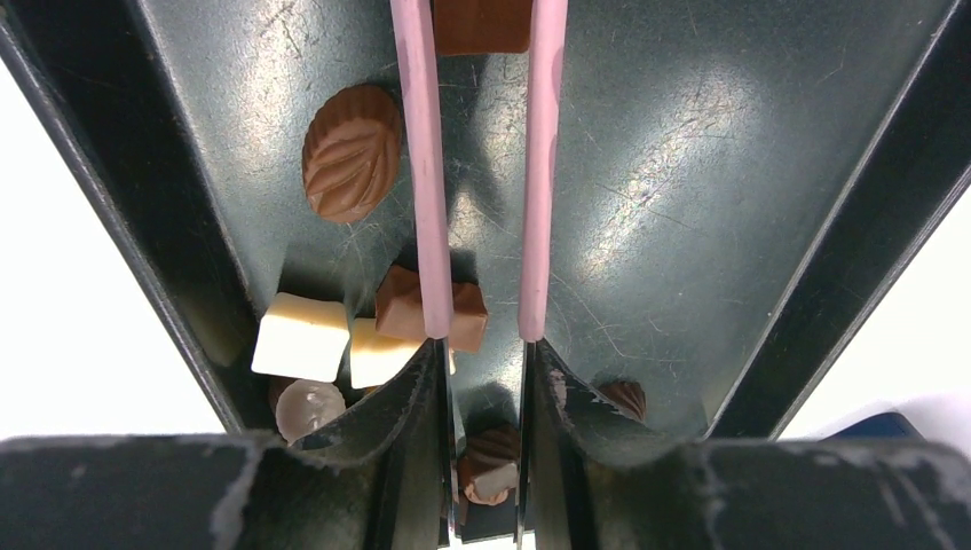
What's the real length of the brown chocolate at [352, 143], longest dimension? [cm] A rough figure will do. Leave out the unit.
3
Does a 1 centimetre opening suffice to grasp the brown chocolate at [352, 143] across its width?
no
Looking at this photo, what's the depth of the brown chocolate at [352, 143]? [cm] A rough figure will do. Leave out the unit.
12
